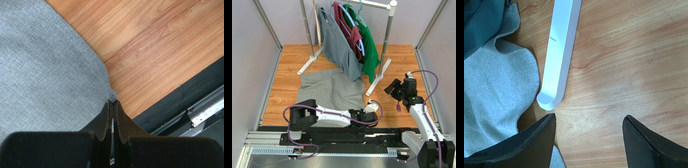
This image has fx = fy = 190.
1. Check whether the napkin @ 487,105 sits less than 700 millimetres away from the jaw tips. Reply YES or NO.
YES
